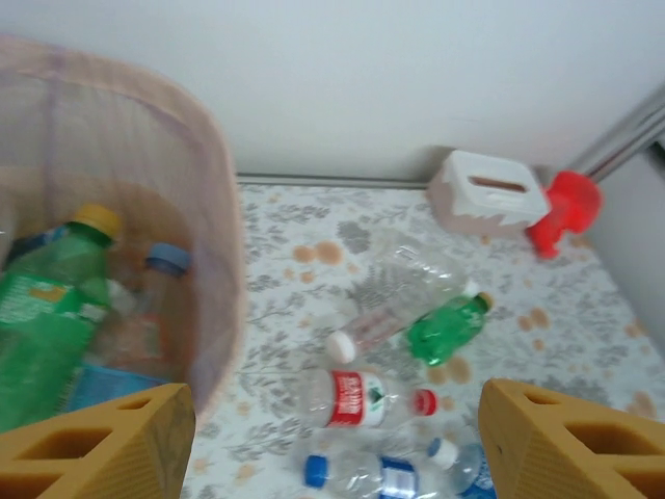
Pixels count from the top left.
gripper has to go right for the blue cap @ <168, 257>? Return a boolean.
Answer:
False
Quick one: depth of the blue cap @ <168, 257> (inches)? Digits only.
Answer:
12
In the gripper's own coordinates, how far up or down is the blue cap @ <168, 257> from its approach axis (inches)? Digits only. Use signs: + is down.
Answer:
3
